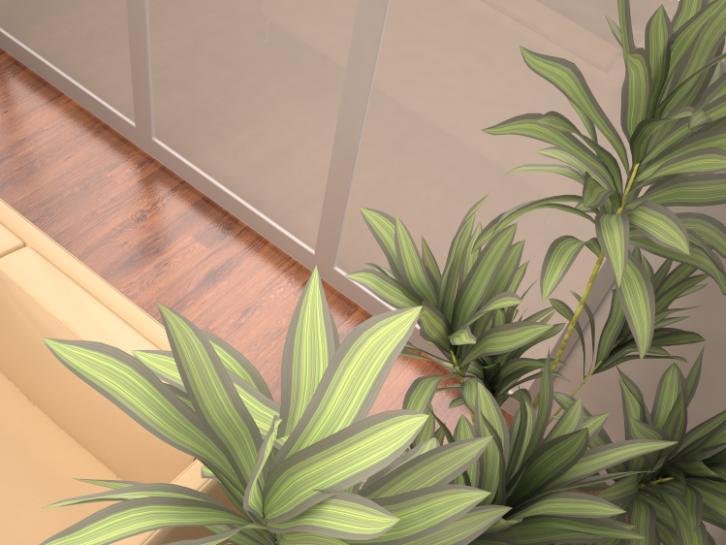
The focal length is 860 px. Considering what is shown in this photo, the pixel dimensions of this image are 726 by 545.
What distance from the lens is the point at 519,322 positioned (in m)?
1.78

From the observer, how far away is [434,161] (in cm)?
280

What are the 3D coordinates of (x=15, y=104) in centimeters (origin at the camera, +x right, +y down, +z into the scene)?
(-157, -76, 396)

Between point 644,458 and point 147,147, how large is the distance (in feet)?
9.00

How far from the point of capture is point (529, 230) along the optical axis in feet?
8.89

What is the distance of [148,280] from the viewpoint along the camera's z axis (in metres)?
3.45

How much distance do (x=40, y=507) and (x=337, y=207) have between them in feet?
4.90

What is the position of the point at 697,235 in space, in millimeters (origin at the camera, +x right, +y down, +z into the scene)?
(670, -74, 1716)

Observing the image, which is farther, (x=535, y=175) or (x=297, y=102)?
(x=297, y=102)

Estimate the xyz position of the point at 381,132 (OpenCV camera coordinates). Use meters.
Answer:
(0.06, -0.46, 2.88)

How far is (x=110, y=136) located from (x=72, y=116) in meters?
0.21

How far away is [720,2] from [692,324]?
1334 mm

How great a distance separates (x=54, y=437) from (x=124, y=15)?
5.67ft

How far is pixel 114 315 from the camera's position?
2339mm

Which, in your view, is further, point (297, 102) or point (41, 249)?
point (297, 102)

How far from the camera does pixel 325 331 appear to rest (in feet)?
3.49

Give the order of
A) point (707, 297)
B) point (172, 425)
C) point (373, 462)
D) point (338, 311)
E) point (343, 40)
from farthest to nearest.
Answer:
point (338, 311), point (343, 40), point (707, 297), point (172, 425), point (373, 462)

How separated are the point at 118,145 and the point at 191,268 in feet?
2.53

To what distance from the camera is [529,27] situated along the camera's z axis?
91.0 inches

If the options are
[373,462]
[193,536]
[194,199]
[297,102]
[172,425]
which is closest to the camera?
[373,462]

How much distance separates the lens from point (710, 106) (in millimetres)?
1671

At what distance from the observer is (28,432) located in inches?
99.0

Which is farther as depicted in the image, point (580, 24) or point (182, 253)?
point (182, 253)
